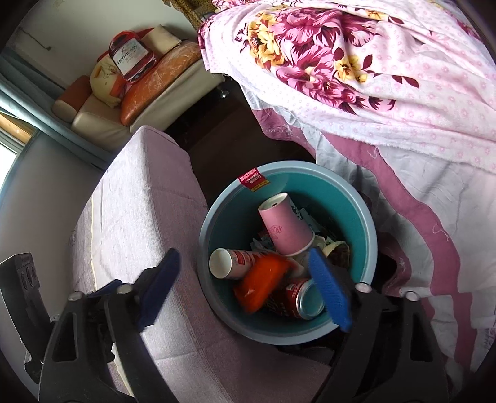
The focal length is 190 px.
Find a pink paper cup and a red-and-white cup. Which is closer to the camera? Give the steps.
Pink paper cup: pixel (291, 235), depth ≈ 28.0 cm
Red-and-white cup: pixel (226, 263), depth ≈ 24.7 cm
Compare the depths: 24.7 < 28.0
Closer to the camera: red-and-white cup
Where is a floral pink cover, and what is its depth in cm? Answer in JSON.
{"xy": [359, 81], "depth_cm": 12.1}
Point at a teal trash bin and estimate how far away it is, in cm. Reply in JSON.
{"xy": [233, 220], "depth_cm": 30.3}
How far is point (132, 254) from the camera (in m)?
0.26
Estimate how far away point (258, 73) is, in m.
0.30
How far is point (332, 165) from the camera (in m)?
0.31
